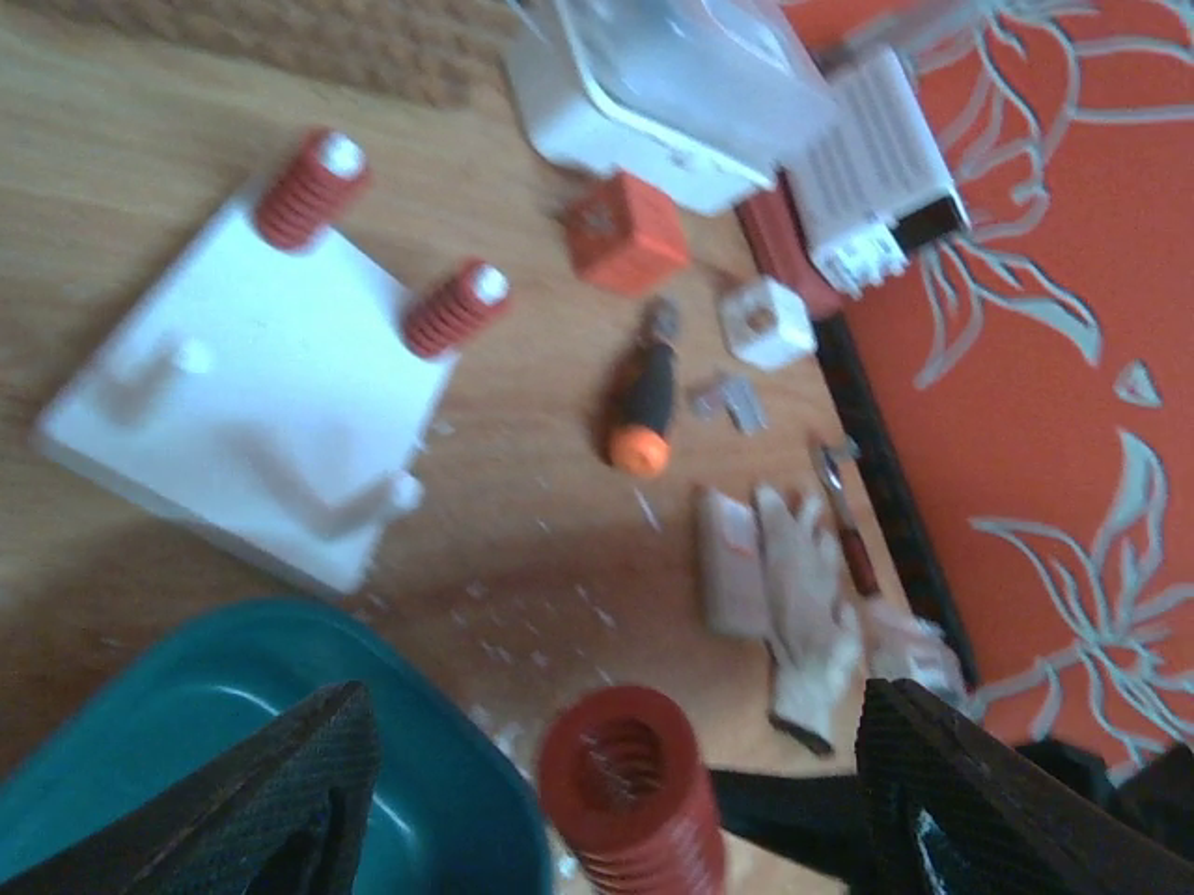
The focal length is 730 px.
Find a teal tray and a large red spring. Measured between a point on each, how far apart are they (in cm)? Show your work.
Teal tray: at (454, 815), depth ≈ 26.9 cm
Large red spring: at (624, 778), depth ≈ 13.5 cm
Gap in the image plane ≈ 9.5 cm
Depth gap = 26.9 − 13.5 = 13.4 cm
Distance = √(gap in the image plane² + depth gap²) = √(9.5² + 13.4²) = 16.4 cm
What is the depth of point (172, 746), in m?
0.240
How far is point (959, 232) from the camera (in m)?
0.720
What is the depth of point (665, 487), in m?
0.506
